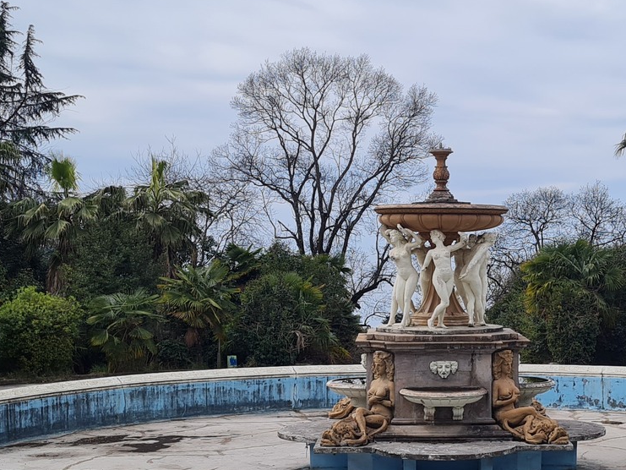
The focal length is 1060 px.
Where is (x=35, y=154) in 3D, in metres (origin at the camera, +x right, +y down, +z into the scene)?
(-12.79, -3.75, 51.27)

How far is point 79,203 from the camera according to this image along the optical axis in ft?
118

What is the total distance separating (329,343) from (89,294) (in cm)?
697

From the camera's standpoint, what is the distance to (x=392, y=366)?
1533 cm

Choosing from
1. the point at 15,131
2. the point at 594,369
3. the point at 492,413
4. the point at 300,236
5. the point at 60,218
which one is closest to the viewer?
the point at 492,413

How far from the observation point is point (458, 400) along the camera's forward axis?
14623 millimetres

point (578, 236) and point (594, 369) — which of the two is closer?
point (594, 369)

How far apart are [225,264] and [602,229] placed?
847 inches

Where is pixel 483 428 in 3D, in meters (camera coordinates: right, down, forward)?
(2.46, 2.78, 15.03)

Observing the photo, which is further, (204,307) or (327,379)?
(204,307)

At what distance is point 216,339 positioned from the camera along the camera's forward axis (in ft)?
100

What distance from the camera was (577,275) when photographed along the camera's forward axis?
33069 mm

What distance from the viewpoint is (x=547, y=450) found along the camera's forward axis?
48.1 ft

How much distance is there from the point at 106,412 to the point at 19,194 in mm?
29910

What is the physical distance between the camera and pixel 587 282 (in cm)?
3288

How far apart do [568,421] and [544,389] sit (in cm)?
204

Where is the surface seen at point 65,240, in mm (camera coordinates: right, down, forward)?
(-7973, 190, 35781)

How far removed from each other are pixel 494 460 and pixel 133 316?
16337 millimetres

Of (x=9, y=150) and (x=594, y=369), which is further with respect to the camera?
(x=9, y=150)

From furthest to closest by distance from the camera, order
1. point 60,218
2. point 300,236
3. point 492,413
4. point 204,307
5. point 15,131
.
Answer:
point 15,131, point 300,236, point 60,218, point 204,307, point 492,413

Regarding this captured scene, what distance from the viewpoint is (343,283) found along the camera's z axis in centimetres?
3429

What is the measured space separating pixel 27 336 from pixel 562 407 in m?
13.3

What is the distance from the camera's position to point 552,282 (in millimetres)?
31723
